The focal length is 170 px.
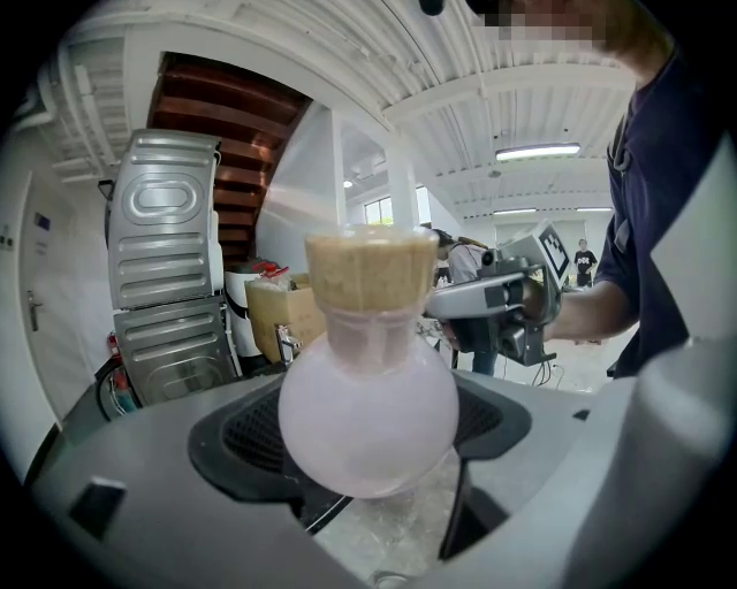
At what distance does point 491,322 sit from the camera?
0.568ft

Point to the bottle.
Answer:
(369,425)

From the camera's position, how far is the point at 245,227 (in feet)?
6.21

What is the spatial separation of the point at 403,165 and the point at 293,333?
201.8 cm

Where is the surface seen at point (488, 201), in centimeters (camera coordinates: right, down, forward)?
(348.4, -259.8, 407.9)

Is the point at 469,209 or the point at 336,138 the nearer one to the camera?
the point at 336,138

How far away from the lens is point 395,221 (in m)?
1.86

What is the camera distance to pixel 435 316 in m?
0.15

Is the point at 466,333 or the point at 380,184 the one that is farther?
the point at 380,184

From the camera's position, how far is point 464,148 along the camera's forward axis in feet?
6.39

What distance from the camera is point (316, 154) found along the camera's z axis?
1248 mm

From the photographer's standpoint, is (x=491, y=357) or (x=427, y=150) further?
(x=427, y=150)

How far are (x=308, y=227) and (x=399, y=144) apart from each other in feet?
4.83

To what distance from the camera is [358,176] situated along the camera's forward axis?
8.825 ft

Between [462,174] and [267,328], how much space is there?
3.83m

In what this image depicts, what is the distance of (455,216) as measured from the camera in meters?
5.01

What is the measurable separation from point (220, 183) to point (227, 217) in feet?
1.54

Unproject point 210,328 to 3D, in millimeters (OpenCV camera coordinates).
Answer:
(-736, 172, 635)
